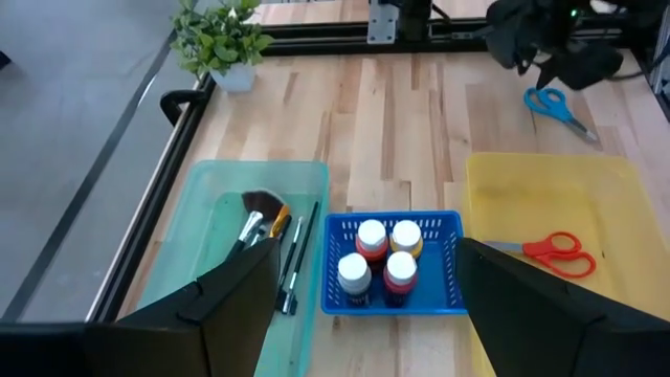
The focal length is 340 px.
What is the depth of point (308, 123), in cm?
56.1
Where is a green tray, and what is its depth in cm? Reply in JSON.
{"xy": [210, 215], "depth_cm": 48.6}
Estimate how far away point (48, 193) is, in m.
1.701
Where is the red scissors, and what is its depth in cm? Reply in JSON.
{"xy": [542, 250], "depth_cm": 39.6}
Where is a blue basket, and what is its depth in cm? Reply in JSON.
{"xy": [433, 300], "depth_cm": 39.0}
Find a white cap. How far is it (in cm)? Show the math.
Position in the image: (401, 263)
Endpoints: (401, 251), (401, 285)
Apparent size = 285 - 251 = 34 px
Physical size ≈ 3.1 cm
Depth = focal length * physical size / apparent size = 340 * 3.1 / 34 = 31.0 cm
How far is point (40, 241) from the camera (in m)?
1.554
